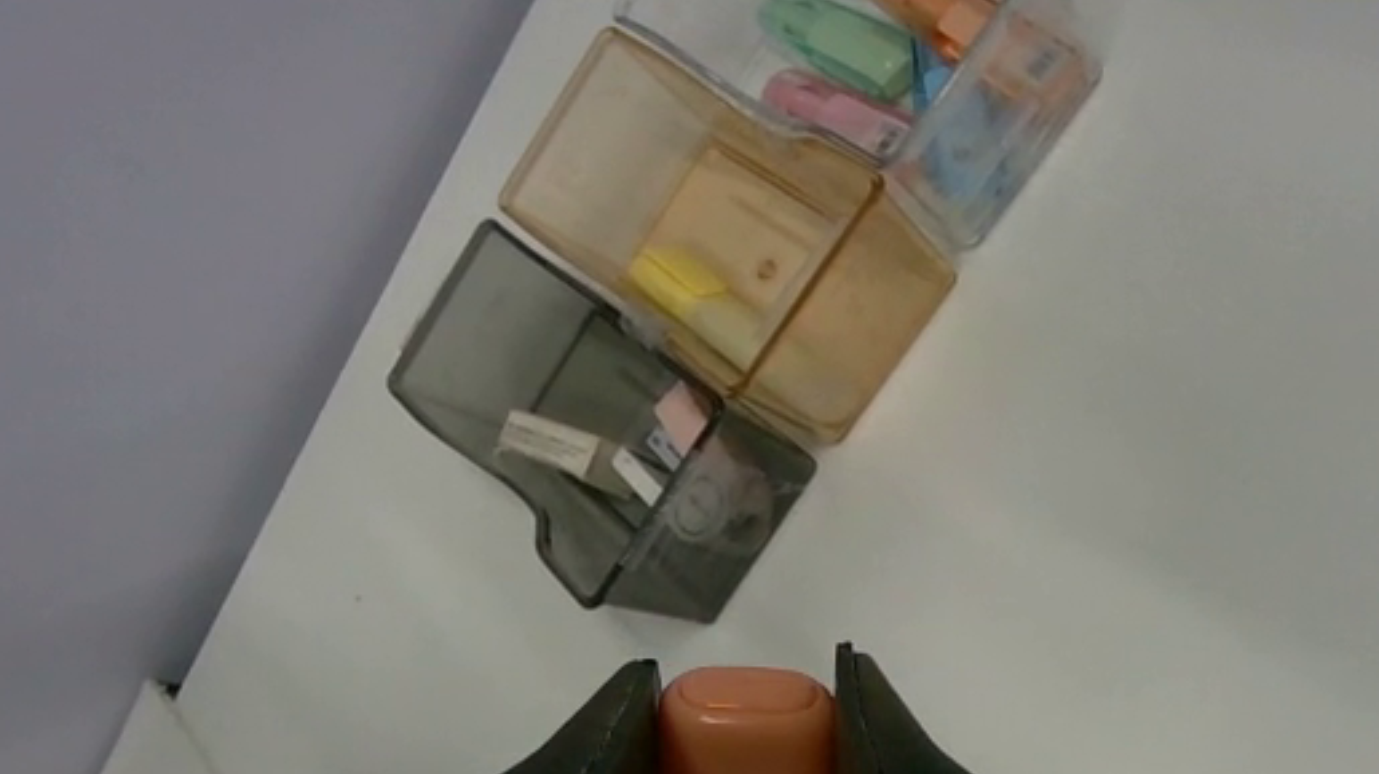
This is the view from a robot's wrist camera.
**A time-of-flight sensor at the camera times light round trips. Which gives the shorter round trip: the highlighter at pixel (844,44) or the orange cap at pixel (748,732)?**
The orange cap.

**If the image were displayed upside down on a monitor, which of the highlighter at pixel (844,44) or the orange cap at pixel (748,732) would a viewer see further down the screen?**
The highlighter.

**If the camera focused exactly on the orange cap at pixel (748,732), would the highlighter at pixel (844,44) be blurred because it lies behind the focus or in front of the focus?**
Behind the focus.

